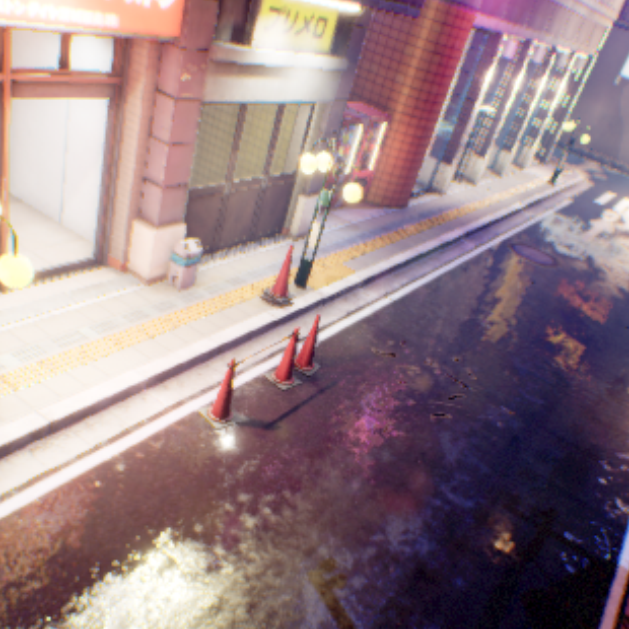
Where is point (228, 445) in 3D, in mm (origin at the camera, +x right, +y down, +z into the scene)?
(-1001, 1549, 7392)

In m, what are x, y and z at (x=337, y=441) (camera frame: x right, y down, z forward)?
(0.29, 1.63, 8.02)

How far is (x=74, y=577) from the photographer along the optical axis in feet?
17.5

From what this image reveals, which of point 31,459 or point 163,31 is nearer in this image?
point 31,459

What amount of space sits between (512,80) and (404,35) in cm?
658

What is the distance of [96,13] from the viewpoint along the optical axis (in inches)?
287

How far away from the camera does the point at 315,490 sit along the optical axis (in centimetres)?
712

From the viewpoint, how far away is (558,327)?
531 inches

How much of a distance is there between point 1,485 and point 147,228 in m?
4.51

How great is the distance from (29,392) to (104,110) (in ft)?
14.9

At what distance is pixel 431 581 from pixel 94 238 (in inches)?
288

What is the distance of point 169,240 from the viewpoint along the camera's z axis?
973cm

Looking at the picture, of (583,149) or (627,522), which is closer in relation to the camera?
(627,522)

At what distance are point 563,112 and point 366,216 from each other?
1614 centimetres

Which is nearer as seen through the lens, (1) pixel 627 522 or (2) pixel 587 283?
(1) pixel 627 522

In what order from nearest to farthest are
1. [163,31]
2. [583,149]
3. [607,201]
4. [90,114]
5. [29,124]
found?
1. [163,31]
2. [90,114]
3. [29,124]
4. [607,201]
5. [583,149]

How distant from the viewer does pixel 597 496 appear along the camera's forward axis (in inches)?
336

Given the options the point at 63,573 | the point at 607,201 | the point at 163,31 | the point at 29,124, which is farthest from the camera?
the point at 607,201

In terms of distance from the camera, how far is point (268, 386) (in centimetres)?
868

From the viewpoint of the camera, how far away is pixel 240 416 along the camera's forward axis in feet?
26.0

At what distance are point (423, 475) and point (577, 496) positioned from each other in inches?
88.5

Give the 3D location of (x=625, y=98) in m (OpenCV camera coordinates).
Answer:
(16.21, -10.97, 35.44)

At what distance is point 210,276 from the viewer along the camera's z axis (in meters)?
10.6
